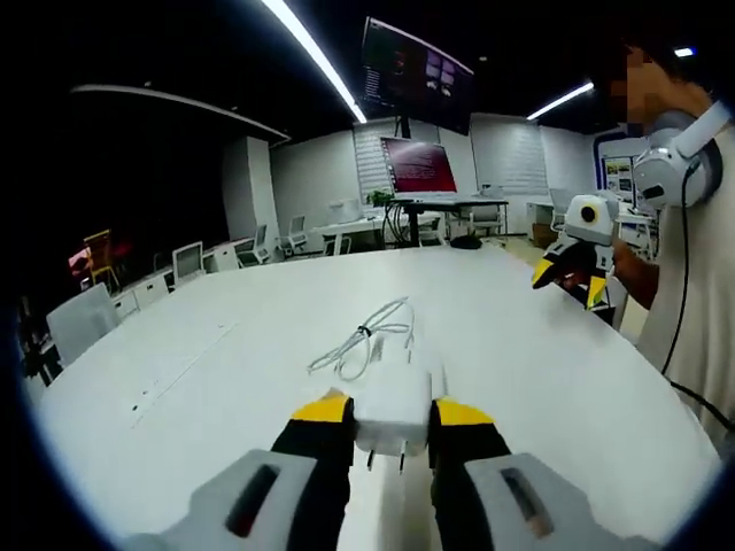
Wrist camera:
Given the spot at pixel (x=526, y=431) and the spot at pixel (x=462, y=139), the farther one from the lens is the spot at pixel (x=462, y=139).
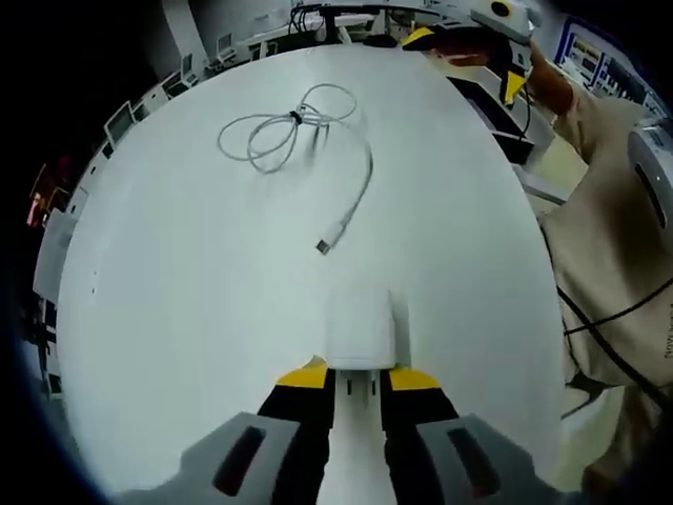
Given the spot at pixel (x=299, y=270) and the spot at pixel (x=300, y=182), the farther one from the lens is the spot at pixel (x=300, y=182).
